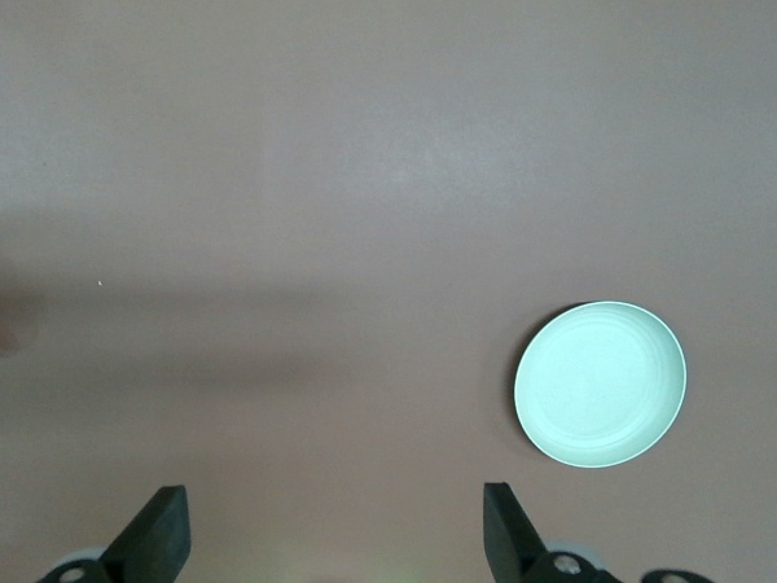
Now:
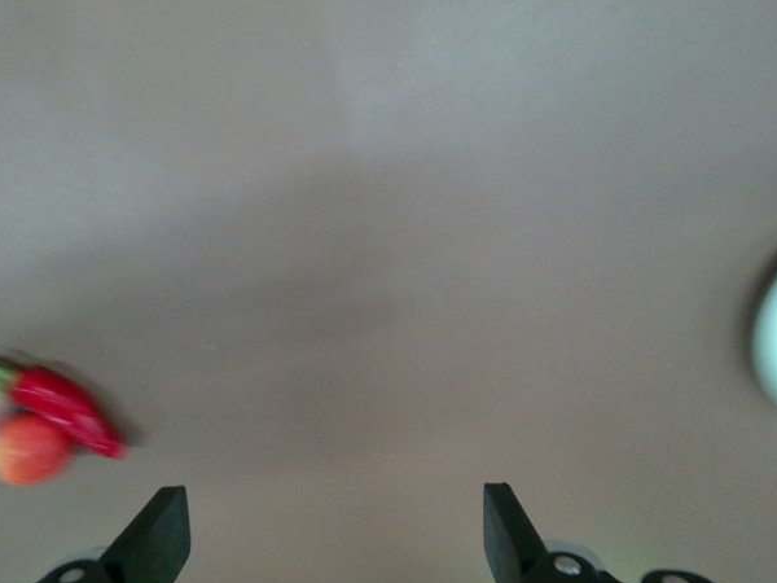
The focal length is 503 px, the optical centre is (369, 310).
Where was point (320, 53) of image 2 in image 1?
[255, 85]
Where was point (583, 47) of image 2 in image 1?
[432, 140]
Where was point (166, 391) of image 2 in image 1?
[47, 309]
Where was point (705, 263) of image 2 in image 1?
[490, 315]
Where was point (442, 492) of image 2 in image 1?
[259, 460]
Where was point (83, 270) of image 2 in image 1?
[12, 185]
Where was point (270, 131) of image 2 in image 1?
[202, 126]
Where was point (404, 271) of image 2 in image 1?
[274, 260]
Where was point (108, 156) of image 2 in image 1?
[69, 104]
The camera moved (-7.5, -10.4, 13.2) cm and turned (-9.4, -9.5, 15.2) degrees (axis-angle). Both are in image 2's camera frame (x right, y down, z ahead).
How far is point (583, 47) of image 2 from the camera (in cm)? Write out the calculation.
Same point in image 1: (432, 140)
Lens distortion: small
With the camera's turn undone = (432, 140) rotated by (9.4, 9.5, -15.2) degrees = (462, 12)
Shift in x = 462 − 583 = -121 px
Pixels from centre = 462 − 369 = 93 px
Depth = (focal length × move right − pixels from centre × move ahead) ÷ shift = (503 × (-7.5) − 93 × 13.2) ÷ (-121) = (-3772.5 − 1227.6) ÷ (-121) = -5000.1 ÷ (-121) = 41.3 cm
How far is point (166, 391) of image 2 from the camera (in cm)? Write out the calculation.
Same point in image 1: (47, 309)
Lens distortion: small
With the camera's turn undone = (47, 309) rotated by (9.4, 9.5, -15.2) degrees = (153, 298)
Shift in y = 298 − 391 = -93 px
Pixels from centre = 298 − 310 = -12 px
Depth = (focal length × move down − pixels from centre × move ahead) ÷ shift = (503 × (-10.4) − (-12) × 13.2) ÷ (-93) = (-5231.2 − (-158.4)) ÷ (-93) = -5072.8 ÷ (-93) = 54.5 cm
